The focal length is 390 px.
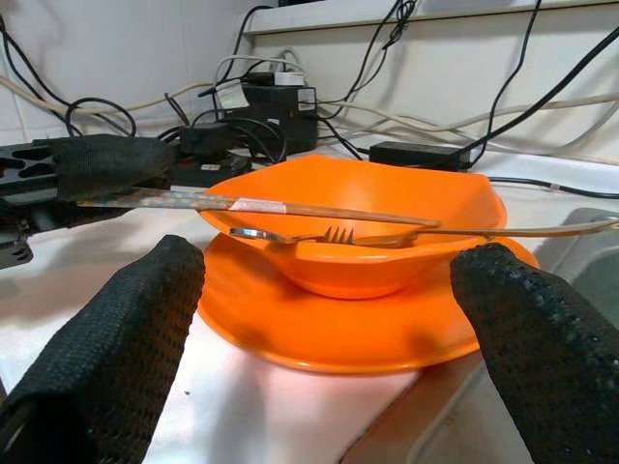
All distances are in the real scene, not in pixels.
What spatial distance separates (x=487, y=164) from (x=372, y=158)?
15.8 centimetres

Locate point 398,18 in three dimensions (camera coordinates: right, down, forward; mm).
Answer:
(113, -273, 501)

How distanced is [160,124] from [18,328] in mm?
543

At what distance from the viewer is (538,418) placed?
70mm

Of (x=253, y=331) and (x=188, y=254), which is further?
(x=253, y=331)

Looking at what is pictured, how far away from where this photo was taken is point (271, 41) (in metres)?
0.77

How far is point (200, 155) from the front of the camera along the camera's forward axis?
0.48 metres

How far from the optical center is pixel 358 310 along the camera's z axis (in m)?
0.23

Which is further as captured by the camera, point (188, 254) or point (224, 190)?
point (224, 190)

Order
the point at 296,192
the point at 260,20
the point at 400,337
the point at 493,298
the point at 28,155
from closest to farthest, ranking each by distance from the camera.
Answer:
the point at 493,298 → the point at 28,155 → the point at 400,337 → the point at 296,192 → the point at 260,20

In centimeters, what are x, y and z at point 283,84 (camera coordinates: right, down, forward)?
(-4.7, -23.8, 64.0)

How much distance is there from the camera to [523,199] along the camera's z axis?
44.0 cm

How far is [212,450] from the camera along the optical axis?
0.15m

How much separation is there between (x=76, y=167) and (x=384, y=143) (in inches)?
19.28

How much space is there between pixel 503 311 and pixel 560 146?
490 mm

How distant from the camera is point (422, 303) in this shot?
0.23 metres

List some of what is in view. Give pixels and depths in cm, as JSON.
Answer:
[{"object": "fork", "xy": [334, 236], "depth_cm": 30.9}]

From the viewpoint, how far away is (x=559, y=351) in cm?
6.4
